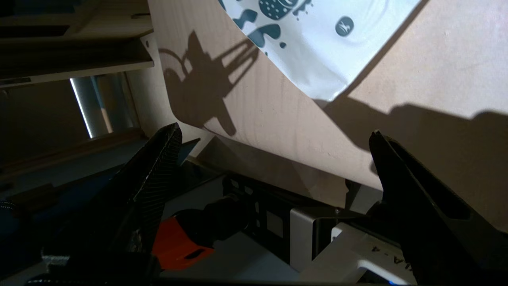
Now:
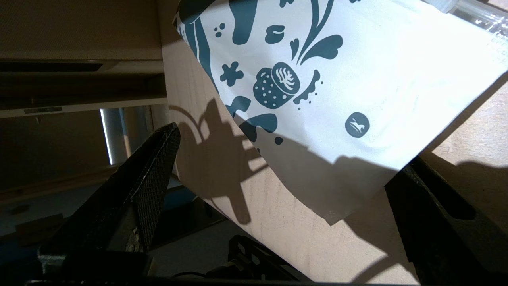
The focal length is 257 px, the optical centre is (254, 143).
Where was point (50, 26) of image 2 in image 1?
out of view
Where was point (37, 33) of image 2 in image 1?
out of view
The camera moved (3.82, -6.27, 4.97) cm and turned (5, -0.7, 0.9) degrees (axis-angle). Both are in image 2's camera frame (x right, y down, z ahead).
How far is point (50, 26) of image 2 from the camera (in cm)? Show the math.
Match in image 1: out of view, so can't triangulate
Depth by eye ≈ 27.8 cm
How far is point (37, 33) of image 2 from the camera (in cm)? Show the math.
Match in image 1: out of view, so can't triangulate
Depth by eye ≈ 27.3 cm
